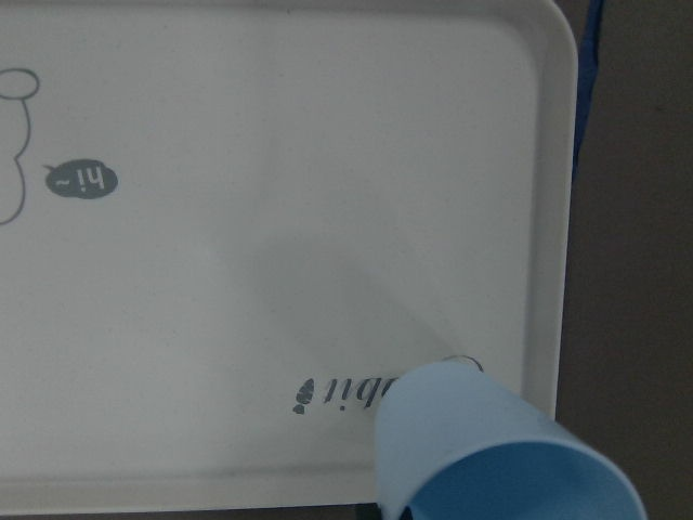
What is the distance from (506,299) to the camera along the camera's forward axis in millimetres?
230

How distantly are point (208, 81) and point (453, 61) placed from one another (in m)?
0.103

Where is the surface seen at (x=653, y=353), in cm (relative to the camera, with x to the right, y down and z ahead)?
(14.7, 4.4, 24.2)

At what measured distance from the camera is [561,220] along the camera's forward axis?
0.221 metres

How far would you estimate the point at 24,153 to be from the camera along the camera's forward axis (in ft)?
0.677

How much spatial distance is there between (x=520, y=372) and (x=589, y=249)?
65 mm

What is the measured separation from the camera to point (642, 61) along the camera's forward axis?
222mm

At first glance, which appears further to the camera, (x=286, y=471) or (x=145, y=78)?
(x=286, y=471)

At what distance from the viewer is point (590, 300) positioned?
235 millimetres

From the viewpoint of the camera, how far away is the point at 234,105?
0.690 ft

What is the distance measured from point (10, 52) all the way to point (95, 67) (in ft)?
0.111

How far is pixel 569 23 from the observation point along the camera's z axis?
0.217m

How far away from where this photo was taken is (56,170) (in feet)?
0.683

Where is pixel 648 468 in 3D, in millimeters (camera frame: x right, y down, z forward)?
(150, 103, 250)

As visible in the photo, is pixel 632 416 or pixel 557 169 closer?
pixel 557 169

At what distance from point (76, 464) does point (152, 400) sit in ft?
0.148

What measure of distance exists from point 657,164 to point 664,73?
40 millimetres

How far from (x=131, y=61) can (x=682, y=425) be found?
1.000 feet

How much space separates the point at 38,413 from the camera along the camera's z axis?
0.723 ft

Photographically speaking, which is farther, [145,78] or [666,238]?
[666,238]

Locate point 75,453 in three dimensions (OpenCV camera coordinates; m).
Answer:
(-0.121, 0.085, 0.224)
